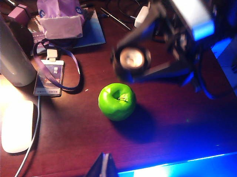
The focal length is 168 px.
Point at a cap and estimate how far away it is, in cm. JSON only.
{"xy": [131, 60], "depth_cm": 27.5}
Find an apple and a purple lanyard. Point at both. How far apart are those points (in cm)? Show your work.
Apple: pixel (117, 101), depth ≈ 33.3 cm
Purple lanyard: pixel (48, 75), depth ≈ 42.1 cm
Offset in the image plane ≈ 18.3 cm
Depth offset = 42.1 − 33.3 = 8.8 cm
Total distance = √(offset in the image plane² + depth offset²) = √(18.3² + 8.8²) = 20.3 cm
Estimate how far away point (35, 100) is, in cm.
40.0
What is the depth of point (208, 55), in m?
0.500
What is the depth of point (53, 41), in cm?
46.6
